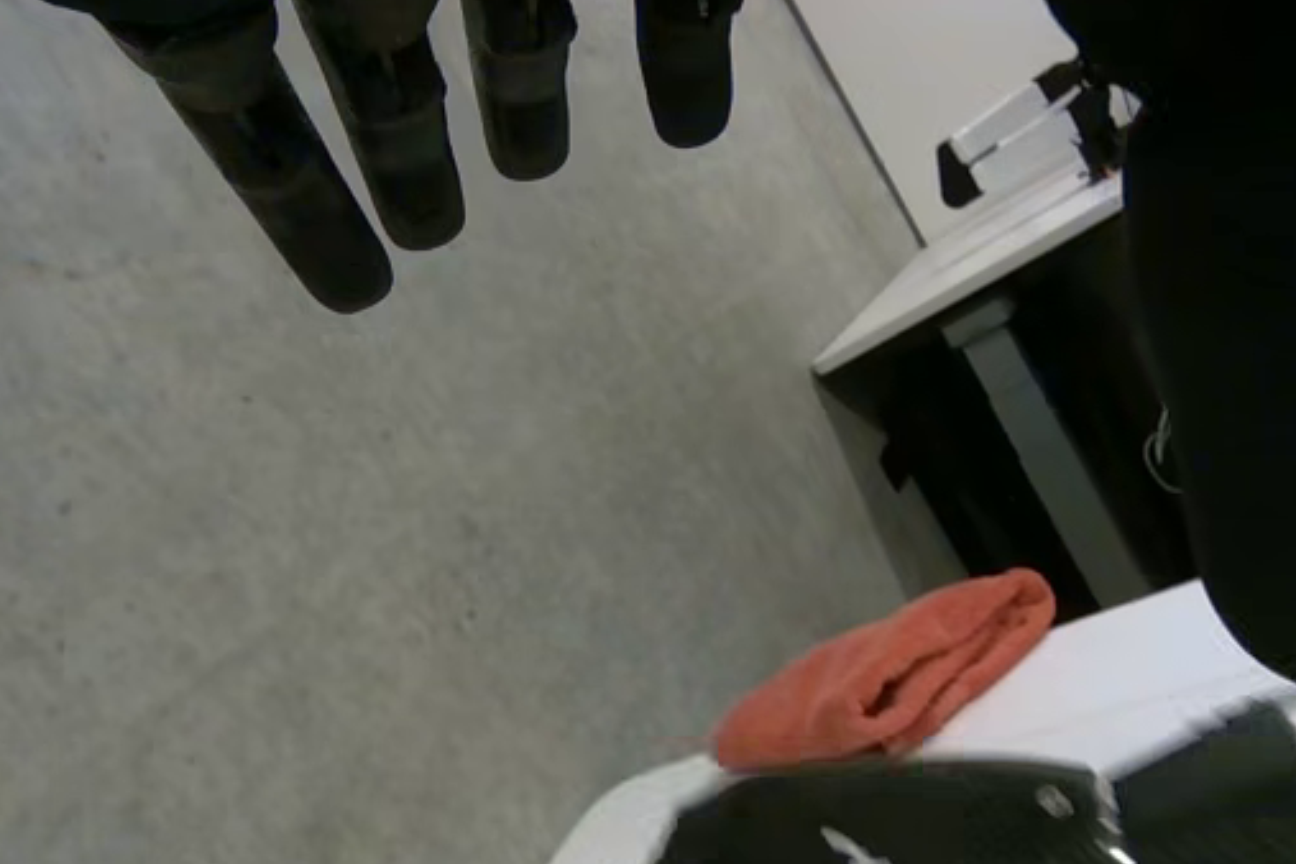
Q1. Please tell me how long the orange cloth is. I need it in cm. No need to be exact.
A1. 28 centimetres.

